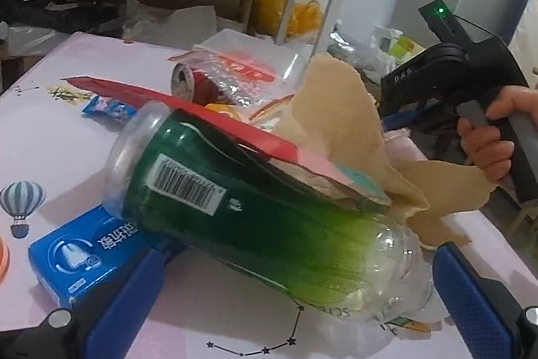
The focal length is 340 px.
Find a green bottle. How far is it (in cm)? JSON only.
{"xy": [180, 178], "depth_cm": 14.4}
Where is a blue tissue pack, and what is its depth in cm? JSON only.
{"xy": [82, 253], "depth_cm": 14.7}
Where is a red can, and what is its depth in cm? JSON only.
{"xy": [189, 84], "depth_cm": 36.1}
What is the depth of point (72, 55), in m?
0.457
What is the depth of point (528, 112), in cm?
22.3
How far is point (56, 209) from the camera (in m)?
0.201
